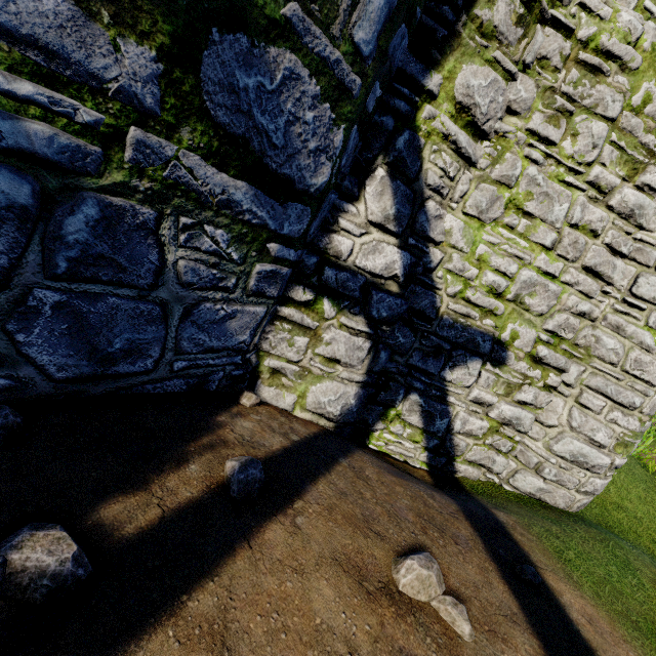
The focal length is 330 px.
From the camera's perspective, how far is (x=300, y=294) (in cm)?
361

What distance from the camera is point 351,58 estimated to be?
2.46 meters

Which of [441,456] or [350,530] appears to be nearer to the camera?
[350,530]

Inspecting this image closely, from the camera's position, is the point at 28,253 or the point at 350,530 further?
the point at 350,530

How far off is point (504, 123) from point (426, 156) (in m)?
1.05

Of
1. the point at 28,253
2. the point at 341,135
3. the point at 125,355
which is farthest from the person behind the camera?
the point at 341,135

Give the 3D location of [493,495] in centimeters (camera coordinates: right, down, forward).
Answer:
(229, 232, 454)

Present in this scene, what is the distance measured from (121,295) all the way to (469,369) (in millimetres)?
3914

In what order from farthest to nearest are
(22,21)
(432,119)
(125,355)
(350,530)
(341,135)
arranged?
(432,119), (341,135), (125,355), (350,530), (22,21)

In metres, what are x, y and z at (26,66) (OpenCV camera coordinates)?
(-1.29, -1.12, 1.40)

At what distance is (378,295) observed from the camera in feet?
12.5

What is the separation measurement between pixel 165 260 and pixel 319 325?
6.06 feet

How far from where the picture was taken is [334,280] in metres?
3.66

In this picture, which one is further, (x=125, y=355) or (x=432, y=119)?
(x=432, y=119)

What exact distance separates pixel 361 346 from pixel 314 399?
2.80 ft

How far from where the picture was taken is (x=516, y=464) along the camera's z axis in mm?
4746

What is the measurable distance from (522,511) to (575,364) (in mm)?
2050

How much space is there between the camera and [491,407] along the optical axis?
14.8 ft

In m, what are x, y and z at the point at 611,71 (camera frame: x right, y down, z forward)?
(3.20, -2.90, 3.71)

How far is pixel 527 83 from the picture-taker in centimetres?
366

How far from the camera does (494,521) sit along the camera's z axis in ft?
11.5

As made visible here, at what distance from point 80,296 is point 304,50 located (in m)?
2.17

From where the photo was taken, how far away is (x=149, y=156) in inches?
74.9
